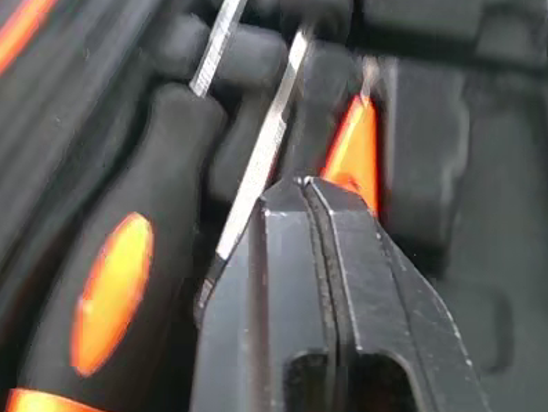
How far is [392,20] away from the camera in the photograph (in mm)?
158

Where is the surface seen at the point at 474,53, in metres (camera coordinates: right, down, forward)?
(0.058, -0.045, 0.158)

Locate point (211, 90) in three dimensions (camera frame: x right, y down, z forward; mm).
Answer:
(-16, -29, 137)

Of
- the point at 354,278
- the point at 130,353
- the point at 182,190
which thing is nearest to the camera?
the point at 354,278

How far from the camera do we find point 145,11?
141 mm

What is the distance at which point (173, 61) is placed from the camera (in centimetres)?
13.9

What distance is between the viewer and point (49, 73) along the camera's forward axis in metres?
0.126

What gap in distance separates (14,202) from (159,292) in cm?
3.5

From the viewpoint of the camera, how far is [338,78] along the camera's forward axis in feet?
0.457

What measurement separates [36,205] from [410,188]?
7.8 centimetres

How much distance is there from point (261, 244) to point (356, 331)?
0.056 ft

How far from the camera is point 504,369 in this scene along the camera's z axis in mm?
117

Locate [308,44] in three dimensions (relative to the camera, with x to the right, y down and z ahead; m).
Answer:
(0.009, -0.044, 0.146)

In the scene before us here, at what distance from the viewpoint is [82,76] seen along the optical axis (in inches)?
4.96

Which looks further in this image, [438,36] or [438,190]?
[438,36]

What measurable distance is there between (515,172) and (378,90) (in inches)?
1.63

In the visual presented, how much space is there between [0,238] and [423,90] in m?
0.101

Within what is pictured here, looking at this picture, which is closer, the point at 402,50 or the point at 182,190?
the point at 182,190

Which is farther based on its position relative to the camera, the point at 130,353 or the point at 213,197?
the point at 213,197

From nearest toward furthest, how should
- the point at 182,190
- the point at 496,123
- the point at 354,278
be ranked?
the point at 354,278 → the point at 182,190 → the point at 496,123

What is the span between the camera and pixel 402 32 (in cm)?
15.9

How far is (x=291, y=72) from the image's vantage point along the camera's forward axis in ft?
0.459
